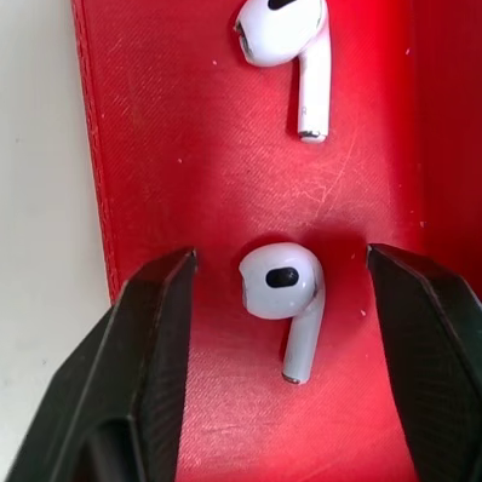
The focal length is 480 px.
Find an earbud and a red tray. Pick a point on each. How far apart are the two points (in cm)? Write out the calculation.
Earbud: at (281, 26), depth ≈ 10.0 cm
Red tray: at (201, 160), depth ≈ 11.0 cm
Offset in the image plane ≈ 3.3 cm
Depth offset = 11.0 − 10.0 = 1.0 cm
Total distance = √(offset in the image plane² + depth offset²) = √(3.3² + 1.0²) = 3.4 cm
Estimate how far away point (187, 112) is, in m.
0.11
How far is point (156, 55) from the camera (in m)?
0.11
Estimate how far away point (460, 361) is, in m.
0.06
